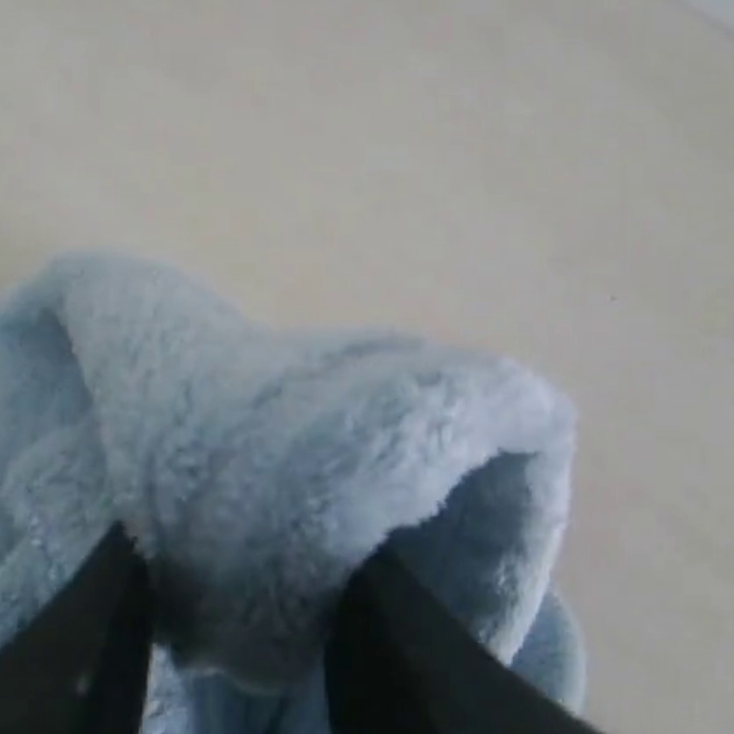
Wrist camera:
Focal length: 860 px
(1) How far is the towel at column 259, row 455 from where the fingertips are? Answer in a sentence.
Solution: Measured from the fingertips, the towel at column 259, row 455 is 2.8 cm away.
